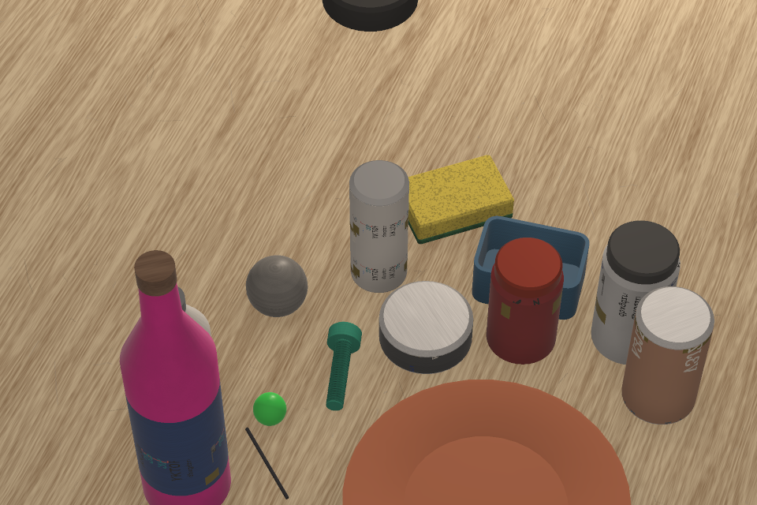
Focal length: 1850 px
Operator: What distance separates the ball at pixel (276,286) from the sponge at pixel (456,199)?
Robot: They're about 0.7 ft apart.
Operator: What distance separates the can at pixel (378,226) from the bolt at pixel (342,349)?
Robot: They're about 0.4 ft apart.
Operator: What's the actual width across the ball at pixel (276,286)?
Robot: About 0.2 ft.
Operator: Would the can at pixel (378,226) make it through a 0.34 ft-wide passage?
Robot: yes
